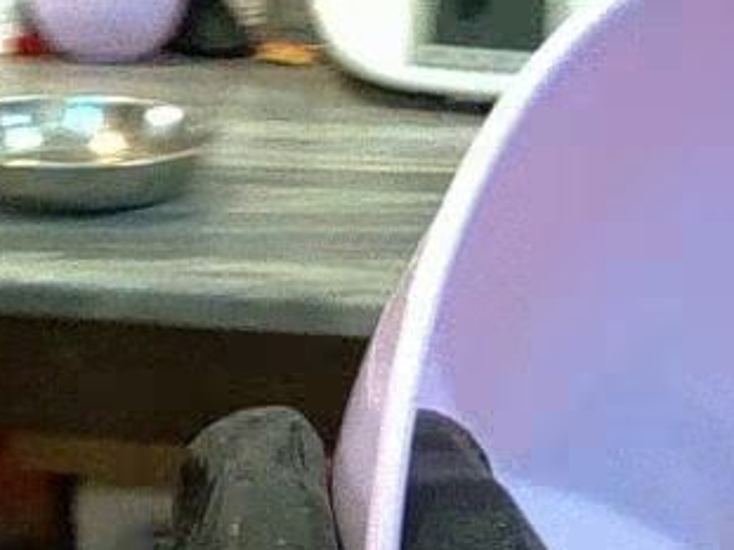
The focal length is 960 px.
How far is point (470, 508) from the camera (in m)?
0.07
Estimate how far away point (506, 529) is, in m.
0.07
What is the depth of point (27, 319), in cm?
41.7
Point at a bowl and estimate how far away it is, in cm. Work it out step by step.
Location: (100, 20)
Edge pixels: (34, 18), (180, 18)
Apparent span = 180 - 34 = 146 px
Actual span ≈ 13.3 cm
Distance from the camera = focal length · actual span / apparent span = 960 · 13.3 / 146 = 87.5 cm
